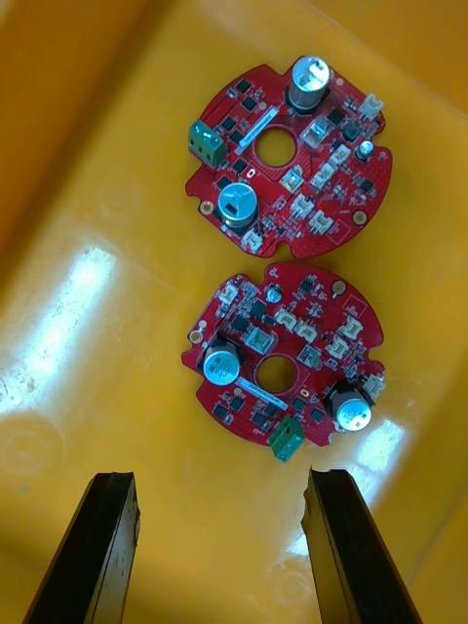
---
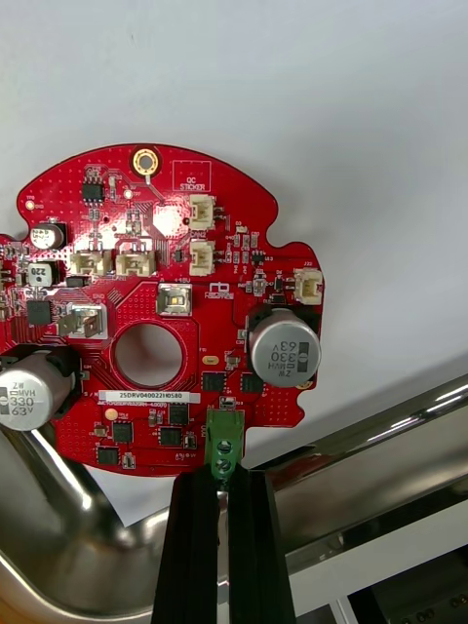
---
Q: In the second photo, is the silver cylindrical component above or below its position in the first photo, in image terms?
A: below
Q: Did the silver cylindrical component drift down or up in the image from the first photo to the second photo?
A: down
